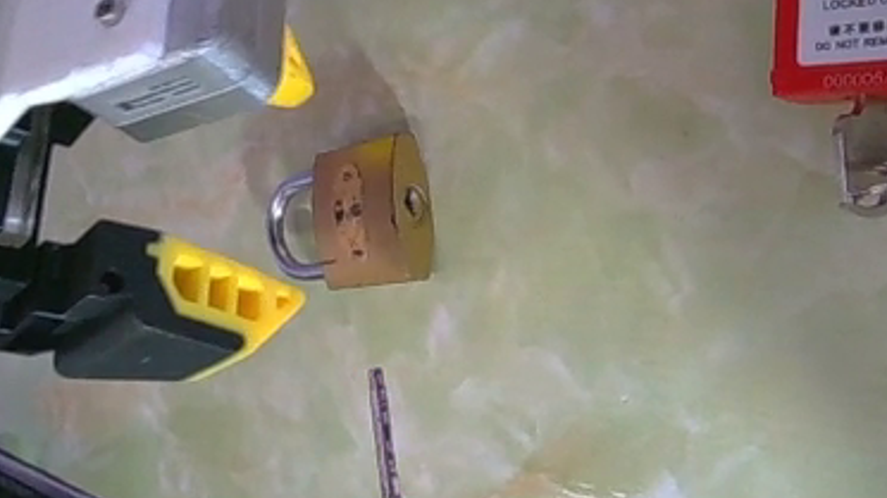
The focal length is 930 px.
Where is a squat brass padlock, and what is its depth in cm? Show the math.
Position in the image: (373, 206)
Edges: (338, 148), (360, 287)
Span in the image = √((360 − 338)² + (287 − 148)²) = 141 px
Actual span ≈ 4.7 cm
Depth = focal length × actual span / span in the image = 930 × 4.7 / 141 = 31.0 cm
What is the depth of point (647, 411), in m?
0.25
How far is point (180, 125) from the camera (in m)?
0.20
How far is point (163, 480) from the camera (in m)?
0.42
